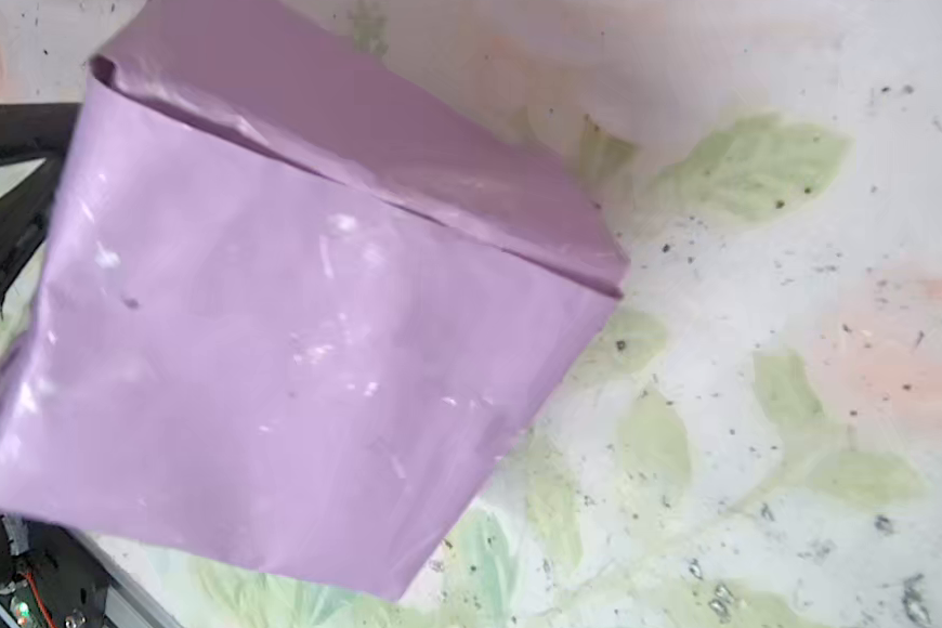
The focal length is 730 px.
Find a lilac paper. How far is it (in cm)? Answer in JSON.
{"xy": [283, 342], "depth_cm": 15.8}
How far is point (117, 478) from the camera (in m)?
0.17
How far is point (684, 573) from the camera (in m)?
0.24
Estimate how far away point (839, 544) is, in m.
0.22
